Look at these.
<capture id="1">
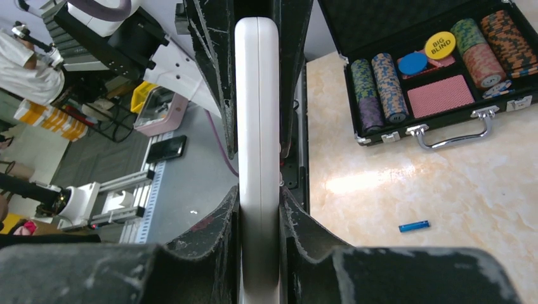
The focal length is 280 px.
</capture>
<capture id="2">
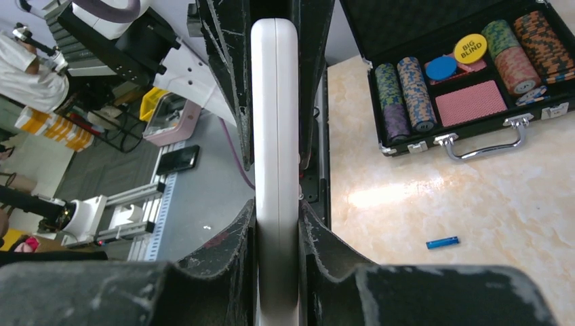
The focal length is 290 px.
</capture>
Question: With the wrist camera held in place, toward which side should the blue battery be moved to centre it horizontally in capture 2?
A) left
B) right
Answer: A) left

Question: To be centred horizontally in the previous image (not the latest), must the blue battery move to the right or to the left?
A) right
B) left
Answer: B) left

